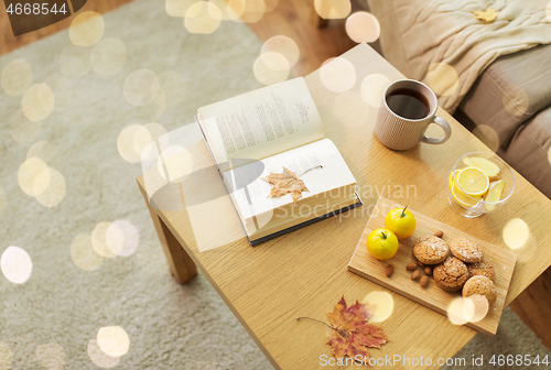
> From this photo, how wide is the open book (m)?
Around 0.224 meters.
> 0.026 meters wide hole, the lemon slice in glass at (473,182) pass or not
No.
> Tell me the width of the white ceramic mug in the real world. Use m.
Around 0.098 meters.
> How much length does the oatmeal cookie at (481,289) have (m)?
Around 0.045 meters.
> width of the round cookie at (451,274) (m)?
Around 0.049 meters.
